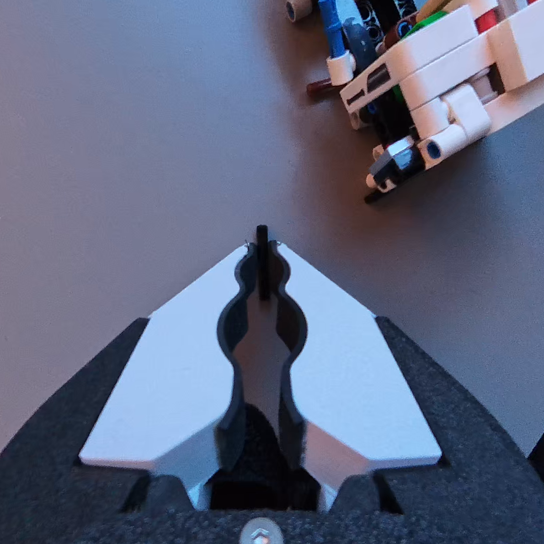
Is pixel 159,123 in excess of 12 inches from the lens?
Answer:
No
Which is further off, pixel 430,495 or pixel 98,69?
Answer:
pixel 98,69
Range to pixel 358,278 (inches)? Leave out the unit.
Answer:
6.4
